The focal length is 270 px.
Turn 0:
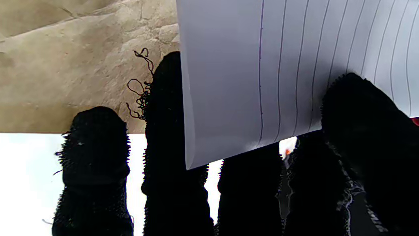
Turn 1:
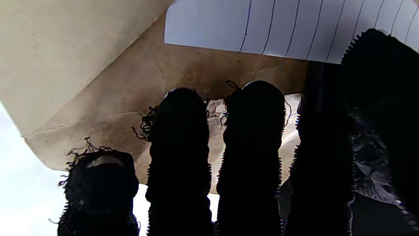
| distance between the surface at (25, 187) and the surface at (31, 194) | 21 mm |
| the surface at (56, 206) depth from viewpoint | 533 mm |
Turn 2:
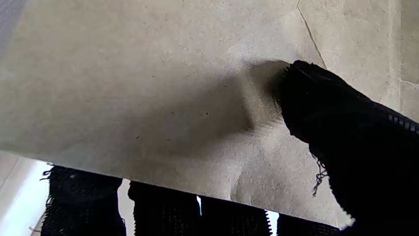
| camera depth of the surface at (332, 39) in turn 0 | 88 mm |
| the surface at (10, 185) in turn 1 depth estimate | 462 mm |
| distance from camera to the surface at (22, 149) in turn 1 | 443 mm |
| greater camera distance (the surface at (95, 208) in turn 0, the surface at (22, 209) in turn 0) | the surface at (22, 209) in turn 0 |
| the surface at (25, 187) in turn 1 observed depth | 478 mm |
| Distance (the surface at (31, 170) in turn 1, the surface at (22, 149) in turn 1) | 46 mm |
